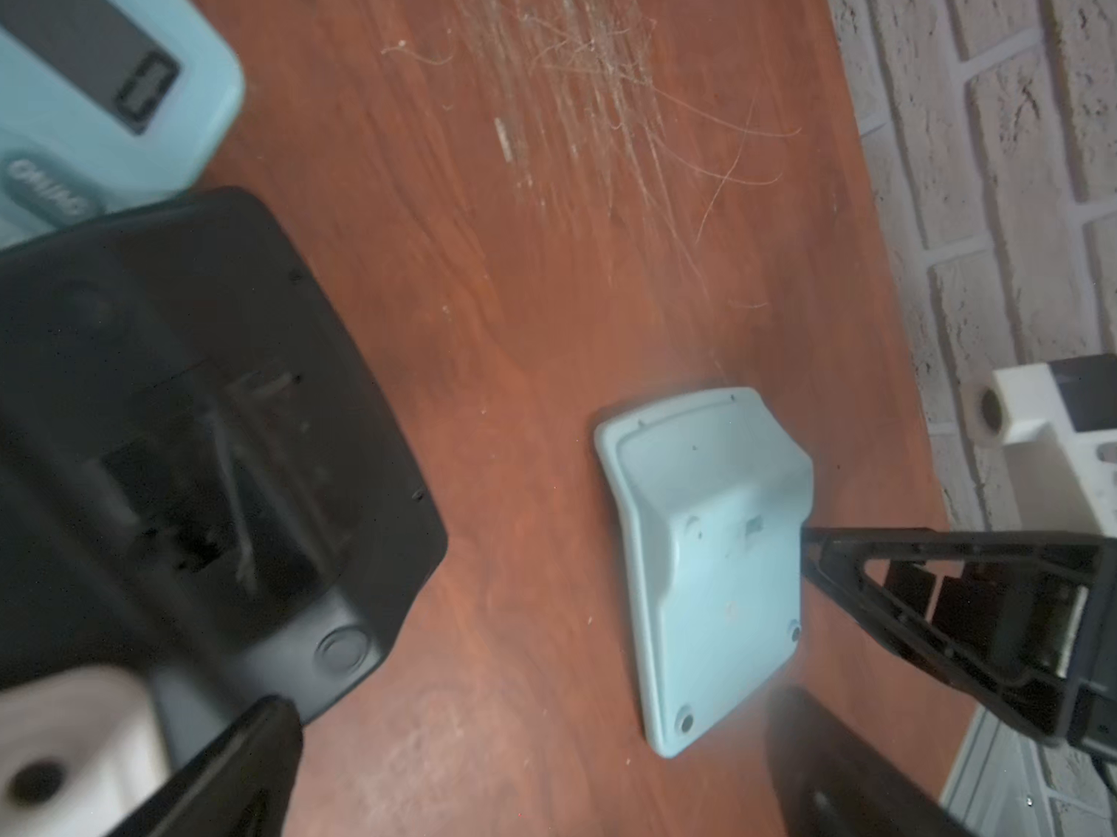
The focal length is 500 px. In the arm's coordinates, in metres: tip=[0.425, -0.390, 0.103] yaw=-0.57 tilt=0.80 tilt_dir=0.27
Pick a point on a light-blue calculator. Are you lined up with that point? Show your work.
Light-blue calculator: pixel (43, 93)
Where the gripper would land if lowered vertically: (415, 627)
Gap right in the picture ≈ -0.086 m
Gap up in the picture ≈ 0.118 m
Picture right, in the arm's axes = (cos(yaw), sin(yaw)) = (cos(-0.57), sin(-0.57)) = (0.842, -0.540)
Picture up, in the arm's axes = (-sin(yaw), cos(yaw)) = (0.540, 0.842)
Move = gap right × picture right + gap up × picture up = -0.086 × (0.842, -0.540) + 0.118 × (0.540, 0.842) = (-0.009, 0.146) m
Target = tip + move = (0.425, -0.390) + (-0.009, 0.146) = (0.416, -0.244) m
Distance to move = √((-0.009)² + 0.146²) = 0.146 m
Lined up (within 0.02 m)? 0.146 ≥ 0.02, so no
